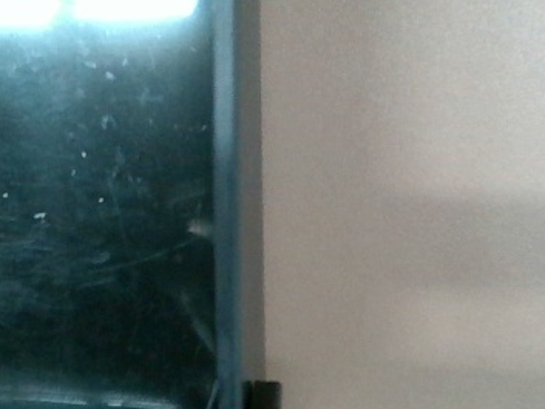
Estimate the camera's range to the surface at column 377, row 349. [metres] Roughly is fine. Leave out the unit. 0.20
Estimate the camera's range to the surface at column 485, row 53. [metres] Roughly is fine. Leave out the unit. 0.18
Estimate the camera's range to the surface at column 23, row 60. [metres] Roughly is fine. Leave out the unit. 0.20
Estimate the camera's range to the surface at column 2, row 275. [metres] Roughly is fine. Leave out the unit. 0.21
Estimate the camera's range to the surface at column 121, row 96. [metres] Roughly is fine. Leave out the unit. 0.19
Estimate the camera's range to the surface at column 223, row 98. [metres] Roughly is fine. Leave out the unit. 0.11
